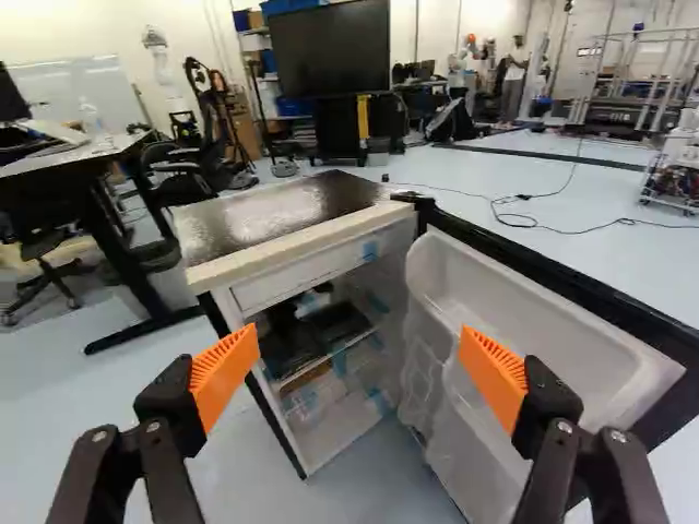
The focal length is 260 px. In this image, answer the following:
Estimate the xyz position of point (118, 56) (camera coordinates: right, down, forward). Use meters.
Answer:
(-2.848, -2.567, 2.923)

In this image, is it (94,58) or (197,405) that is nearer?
(197,405)

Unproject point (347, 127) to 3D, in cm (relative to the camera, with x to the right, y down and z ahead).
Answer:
(-18.5, -219.5, 389.0)

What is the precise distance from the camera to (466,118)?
5.097 m

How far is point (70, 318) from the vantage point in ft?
4.749

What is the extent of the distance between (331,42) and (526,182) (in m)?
2.790

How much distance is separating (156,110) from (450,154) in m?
4.422

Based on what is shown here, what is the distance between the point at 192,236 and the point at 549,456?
0.571 m

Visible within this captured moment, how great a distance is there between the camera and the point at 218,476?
79.4 centimetres

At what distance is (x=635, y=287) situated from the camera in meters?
1.496

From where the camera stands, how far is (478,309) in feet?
1.552

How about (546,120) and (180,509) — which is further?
(546,120)

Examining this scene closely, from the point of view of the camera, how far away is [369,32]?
2.764 meters

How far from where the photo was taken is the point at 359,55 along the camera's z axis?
2.886 meters

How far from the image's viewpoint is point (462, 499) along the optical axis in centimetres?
67.7

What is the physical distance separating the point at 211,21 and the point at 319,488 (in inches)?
197.67

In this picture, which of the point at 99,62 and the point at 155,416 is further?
the point at 99,62

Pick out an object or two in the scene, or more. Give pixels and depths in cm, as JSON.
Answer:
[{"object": "floor", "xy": [121, 386], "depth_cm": 106.9}, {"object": "fridge", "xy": [279, 218], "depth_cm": 53.0}, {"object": "door", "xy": [535, 317], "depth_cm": 37.7}]
